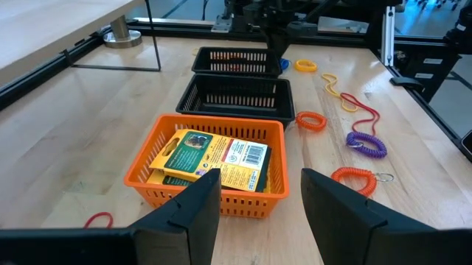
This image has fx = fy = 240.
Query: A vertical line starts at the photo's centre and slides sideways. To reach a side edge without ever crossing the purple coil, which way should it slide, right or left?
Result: left
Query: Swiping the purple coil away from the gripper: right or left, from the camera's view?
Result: right
